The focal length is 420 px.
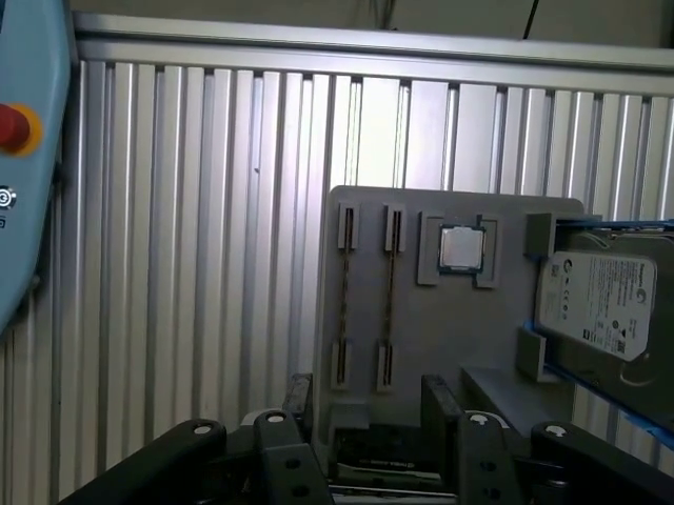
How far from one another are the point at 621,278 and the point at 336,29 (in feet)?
0.890

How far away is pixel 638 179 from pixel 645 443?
226 millimetres

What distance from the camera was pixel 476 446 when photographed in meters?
0.093

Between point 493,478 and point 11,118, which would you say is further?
point 11,118

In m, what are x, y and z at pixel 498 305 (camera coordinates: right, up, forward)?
(0.131, -0.040, 0.337)

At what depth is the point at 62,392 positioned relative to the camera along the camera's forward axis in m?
0.347

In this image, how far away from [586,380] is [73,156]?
0.415m

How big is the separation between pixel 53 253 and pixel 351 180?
0.828 ft

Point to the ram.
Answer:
(344, 294)

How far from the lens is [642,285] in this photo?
0.223m

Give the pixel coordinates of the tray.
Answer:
(452, 326)

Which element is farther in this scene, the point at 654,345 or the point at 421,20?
the point at 421,20

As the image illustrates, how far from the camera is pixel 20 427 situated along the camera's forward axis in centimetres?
34.9

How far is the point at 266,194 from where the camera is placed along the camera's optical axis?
13.31 inches

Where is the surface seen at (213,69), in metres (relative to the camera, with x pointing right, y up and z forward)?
(-0.100, 0.151, 0.334)

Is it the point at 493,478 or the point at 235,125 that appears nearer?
the point at 493,478

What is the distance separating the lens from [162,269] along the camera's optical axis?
341 millimetres

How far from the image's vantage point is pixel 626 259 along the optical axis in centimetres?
23.7

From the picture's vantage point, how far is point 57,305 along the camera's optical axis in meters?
0.344
